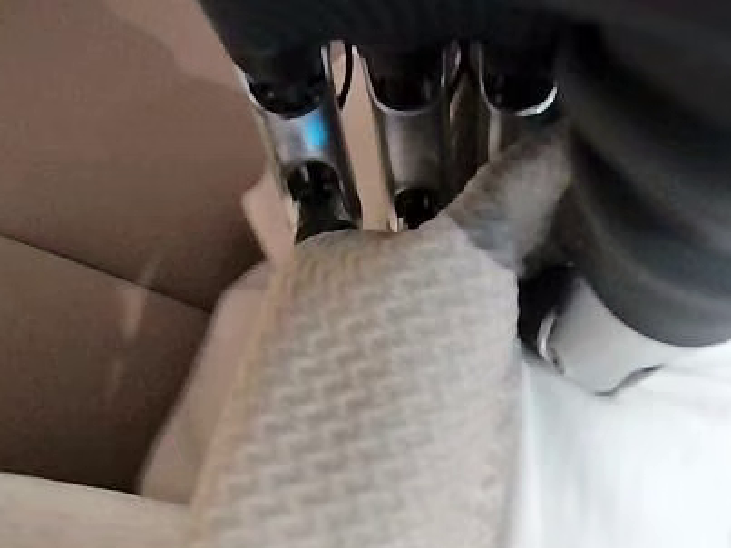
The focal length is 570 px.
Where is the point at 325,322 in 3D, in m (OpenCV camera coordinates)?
(-0.006, 0.008, 0.094)

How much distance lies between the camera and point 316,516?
8.3 cm

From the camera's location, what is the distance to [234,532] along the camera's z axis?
0.083 metres

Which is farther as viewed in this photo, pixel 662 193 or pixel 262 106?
pixel 262 106

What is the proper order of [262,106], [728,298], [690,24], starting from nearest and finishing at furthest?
[690,24], [728,298], [262,106]

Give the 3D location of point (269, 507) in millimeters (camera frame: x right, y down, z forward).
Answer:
(-15, 35, 84)

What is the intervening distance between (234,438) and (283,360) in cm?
1.5

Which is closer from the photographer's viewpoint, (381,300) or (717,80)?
(717,80)

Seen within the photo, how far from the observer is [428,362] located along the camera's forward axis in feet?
0.301

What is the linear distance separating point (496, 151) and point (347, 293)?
0.041 meters

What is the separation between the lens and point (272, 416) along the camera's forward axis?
0.090 metres

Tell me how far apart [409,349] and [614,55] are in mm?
49

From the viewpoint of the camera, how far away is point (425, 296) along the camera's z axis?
0.307 feet

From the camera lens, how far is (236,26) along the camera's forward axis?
0.088m

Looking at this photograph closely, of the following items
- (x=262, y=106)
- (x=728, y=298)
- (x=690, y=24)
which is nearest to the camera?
(x=690, y=24)

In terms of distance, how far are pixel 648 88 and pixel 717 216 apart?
18mm

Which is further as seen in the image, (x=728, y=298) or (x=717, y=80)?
(x=728, y=298)

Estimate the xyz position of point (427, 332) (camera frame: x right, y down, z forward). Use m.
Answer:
(0.010, 0.010, 0.092)

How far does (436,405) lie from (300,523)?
0.092 ft

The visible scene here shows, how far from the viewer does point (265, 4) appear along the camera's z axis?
0.081 metres

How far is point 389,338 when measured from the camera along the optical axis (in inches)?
3.60

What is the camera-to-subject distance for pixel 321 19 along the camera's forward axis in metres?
0.082
